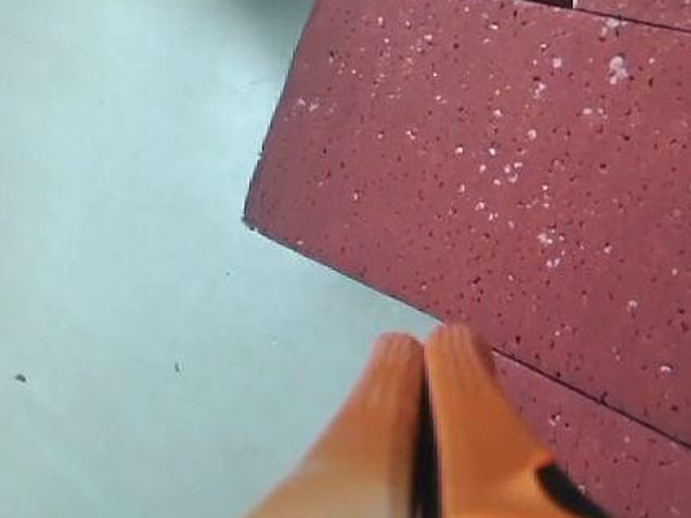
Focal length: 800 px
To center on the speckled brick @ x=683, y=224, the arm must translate right.
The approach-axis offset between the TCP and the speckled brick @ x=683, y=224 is 12 cm.
